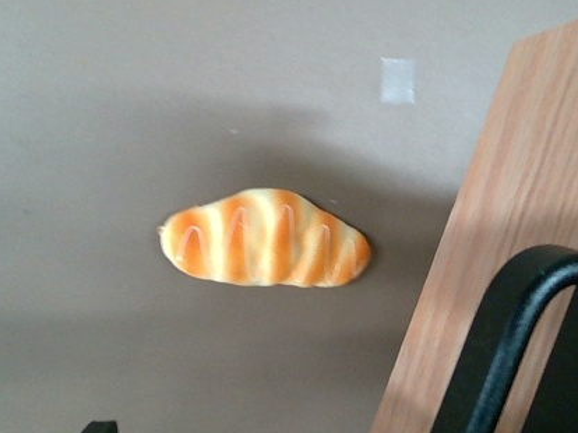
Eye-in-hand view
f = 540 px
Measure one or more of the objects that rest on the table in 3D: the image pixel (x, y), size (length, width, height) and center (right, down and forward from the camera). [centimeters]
1. bread loaf: [252, 236]; [13.1, 5.9, 3.8]; [-1.3, 1.3, 35.0] cm

